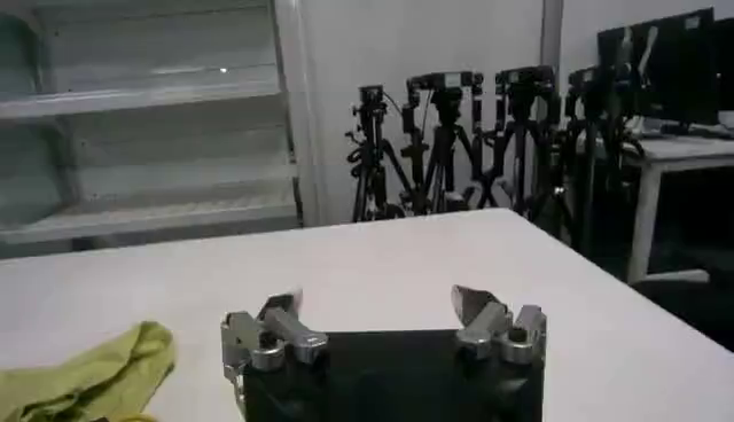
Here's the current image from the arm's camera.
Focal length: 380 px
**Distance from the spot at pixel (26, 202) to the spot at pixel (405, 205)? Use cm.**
~128 cm

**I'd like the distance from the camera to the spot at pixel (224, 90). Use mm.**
~1080 mm

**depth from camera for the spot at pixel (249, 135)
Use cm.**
~149 cm

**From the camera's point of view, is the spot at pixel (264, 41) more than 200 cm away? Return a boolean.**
False

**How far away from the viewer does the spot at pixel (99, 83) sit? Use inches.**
~56 in

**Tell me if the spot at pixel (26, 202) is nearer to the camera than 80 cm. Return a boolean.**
False

